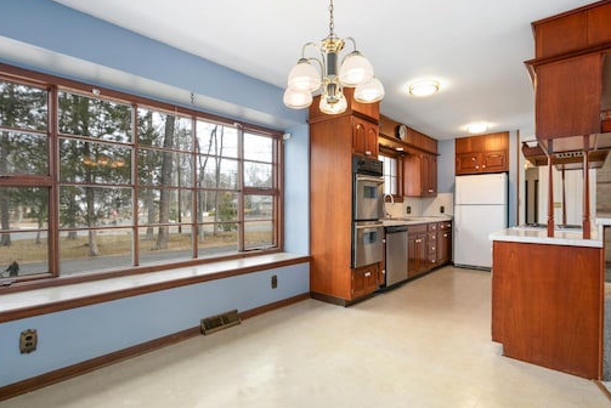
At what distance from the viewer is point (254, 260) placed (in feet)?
11.6

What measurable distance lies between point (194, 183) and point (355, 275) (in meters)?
2.10

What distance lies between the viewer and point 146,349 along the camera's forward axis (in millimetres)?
2445

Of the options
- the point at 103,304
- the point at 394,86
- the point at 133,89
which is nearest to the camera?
the point at 103,304

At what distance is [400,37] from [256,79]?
155 cm

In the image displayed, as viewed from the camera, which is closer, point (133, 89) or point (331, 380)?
point (331, 380)

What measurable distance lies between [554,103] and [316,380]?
8.54ft

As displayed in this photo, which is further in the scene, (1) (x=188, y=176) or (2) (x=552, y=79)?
(1) (x=188, y=176)

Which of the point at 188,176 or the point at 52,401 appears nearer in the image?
the point at 52,401

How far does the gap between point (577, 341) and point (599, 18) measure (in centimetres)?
222

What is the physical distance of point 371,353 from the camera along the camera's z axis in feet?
8.06

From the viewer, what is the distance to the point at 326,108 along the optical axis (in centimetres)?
206

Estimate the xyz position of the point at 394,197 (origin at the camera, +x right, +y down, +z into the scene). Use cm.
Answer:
(165, -12, 592)

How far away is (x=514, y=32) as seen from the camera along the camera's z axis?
2597 mm

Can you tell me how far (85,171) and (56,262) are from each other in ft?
2.49

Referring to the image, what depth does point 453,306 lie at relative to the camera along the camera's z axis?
12.1 ft

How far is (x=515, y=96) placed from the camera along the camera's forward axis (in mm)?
4072

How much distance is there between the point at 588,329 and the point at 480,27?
2.32 metres

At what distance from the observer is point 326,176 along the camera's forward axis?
152 inches

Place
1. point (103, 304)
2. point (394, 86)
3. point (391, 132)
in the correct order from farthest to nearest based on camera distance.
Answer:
point (391, 132)
point (394, 86)
point (103, 304)

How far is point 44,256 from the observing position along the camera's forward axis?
2337mm

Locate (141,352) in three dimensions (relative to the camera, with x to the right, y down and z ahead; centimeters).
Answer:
(-130, 118, 241)

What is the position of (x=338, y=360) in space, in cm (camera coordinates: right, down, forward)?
(24, 117, 234)
